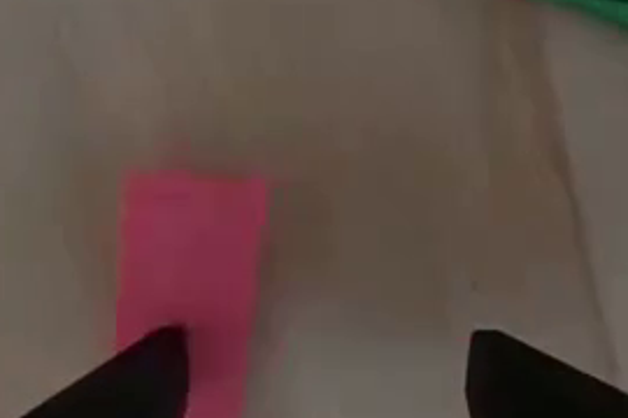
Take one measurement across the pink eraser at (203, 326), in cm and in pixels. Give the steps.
Real size ≈ 1.9 cm
Opposite edges: (118, 320), (250, 330)
Apparent size = √((250 - 118)² + (330 - 320)²) = 132 px
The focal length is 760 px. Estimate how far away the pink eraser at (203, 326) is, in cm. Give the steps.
Distance from the camera = focal length × real size / apparent size = 760 × 1.9 / 132 = 10.9 cm
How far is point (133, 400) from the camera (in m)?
0.081
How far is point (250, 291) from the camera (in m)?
0.108
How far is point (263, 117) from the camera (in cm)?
10.8
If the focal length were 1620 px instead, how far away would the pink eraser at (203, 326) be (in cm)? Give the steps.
Distance from the camera = focal length × real size / apparent size = 1620 × 1.9 / 132 = 23.3 cm
